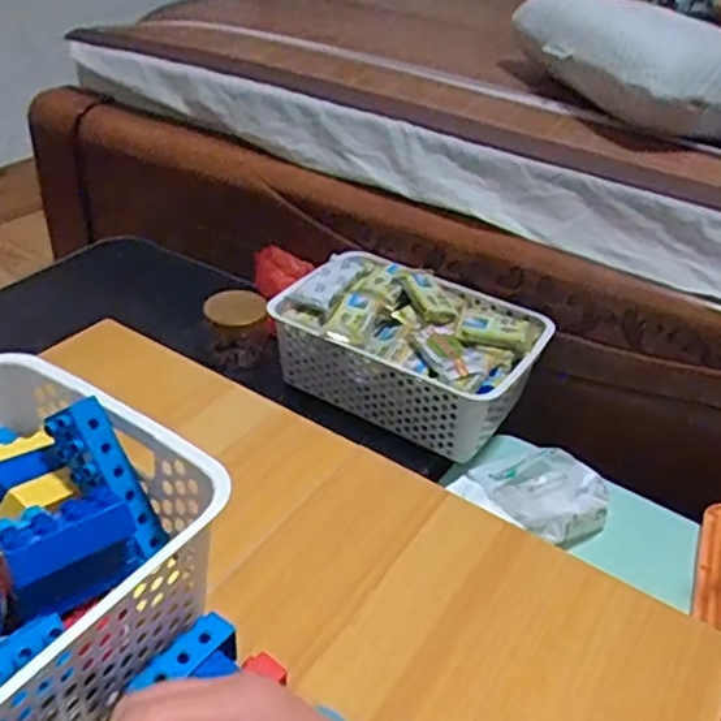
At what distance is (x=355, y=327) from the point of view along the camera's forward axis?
0.865 meters

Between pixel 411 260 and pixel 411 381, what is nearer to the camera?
pixel 411 381

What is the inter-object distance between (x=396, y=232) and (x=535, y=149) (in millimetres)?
215

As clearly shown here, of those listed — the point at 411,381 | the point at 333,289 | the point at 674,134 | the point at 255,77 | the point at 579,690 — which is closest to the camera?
the point at 579,690

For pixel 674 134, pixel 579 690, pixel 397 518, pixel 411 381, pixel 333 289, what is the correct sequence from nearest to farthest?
pixel 579 690, pixel 397 518, pixel 411 381, pixel 333 289, pixel 674 134

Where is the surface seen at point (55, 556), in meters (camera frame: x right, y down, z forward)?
(-0.155, 0.099, 0.375)

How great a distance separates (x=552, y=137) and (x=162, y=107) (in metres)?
0.647

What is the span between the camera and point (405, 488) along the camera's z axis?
559 mm

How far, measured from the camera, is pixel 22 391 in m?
0.481

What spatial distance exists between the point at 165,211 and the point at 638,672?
1.030 m

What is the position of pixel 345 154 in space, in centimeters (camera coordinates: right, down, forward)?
(-2.1, -29.1, 104.3)

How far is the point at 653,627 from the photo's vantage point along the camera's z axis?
1.605ft

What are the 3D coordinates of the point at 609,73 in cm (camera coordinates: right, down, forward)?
(32.8, -37.7, 97.2)

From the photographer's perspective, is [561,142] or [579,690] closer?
[579,690]

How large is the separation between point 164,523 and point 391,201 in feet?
2.252

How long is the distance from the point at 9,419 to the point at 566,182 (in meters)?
0.710

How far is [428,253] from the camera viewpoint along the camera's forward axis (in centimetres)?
102.5

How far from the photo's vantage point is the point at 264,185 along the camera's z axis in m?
1.094

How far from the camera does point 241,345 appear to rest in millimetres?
1006

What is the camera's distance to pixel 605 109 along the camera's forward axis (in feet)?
3.376

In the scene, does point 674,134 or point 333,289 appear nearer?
point 333,289

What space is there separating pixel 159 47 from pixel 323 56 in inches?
11.12

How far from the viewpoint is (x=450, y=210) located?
99.5 centimetres
